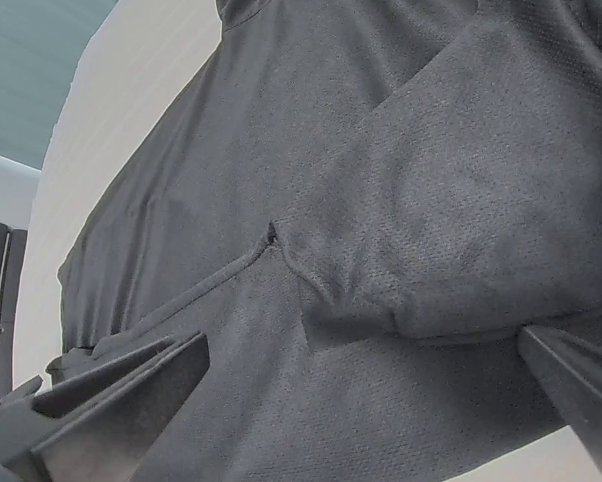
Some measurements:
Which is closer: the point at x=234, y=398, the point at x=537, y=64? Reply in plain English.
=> Weighing the point at x=234, y=398 against the point at x=537, y=64 for camera distance, the nearer is the point at x=537, y=64.
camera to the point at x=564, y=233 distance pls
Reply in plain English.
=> The depth at the point at x=564, y=233 is 80mm.
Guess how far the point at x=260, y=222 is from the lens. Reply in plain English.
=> The picture puts the point at x=260, y=222 at a depth of 180mm.
